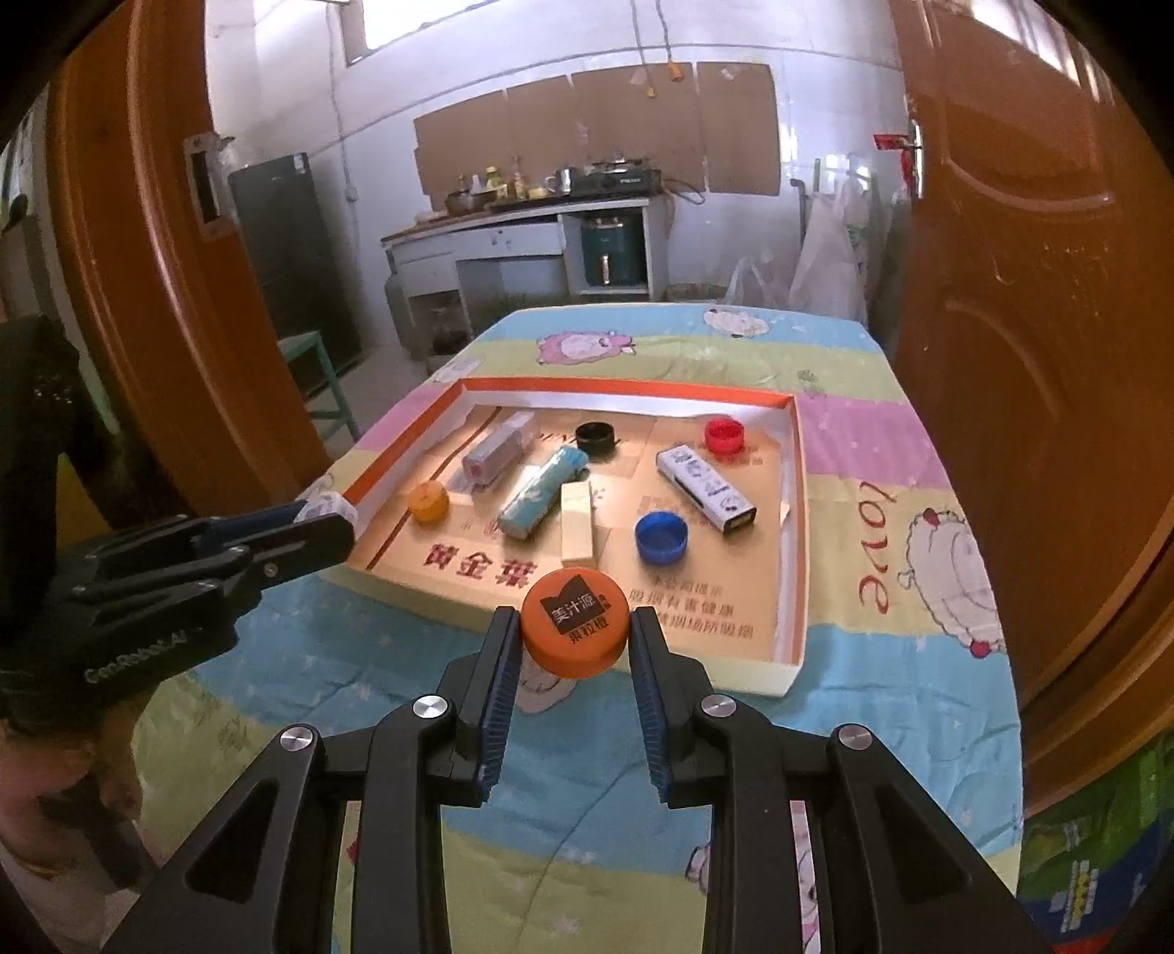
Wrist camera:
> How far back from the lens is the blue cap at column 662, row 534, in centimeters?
Estimated at 25.9 centimeters.
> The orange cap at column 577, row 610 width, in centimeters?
That'd be about 2.9 centimeters.
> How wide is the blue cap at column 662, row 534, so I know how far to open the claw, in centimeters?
I'd put it at 3.0 centimeters.
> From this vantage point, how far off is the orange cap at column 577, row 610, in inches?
I'd estimate 4.7 inches.
